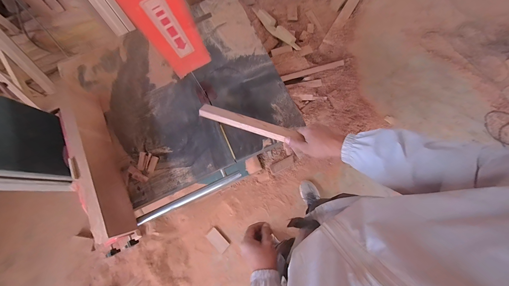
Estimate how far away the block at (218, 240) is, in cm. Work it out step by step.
Opposite edges: (209, 230), (226, 249)
True span ≈ 15.6 cm
Span in the image = √((226 - 209)² + (249 - 230)²) = 25 px
Focal length ≈ 220 px
Depth = focal length · true span / span in the image = 220 · 15.6 / 25 = 137.3 cm
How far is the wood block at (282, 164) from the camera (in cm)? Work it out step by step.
Opposite edges: (270, 171), (294, 160)
True span ≈ 16.9 cm
Span in the image = √((294 - 270)² + (171 - 160)²) = 26 px
Depth = focal length · true span / span in the image = 220 · 16.9 / 26 = 143.0 cm
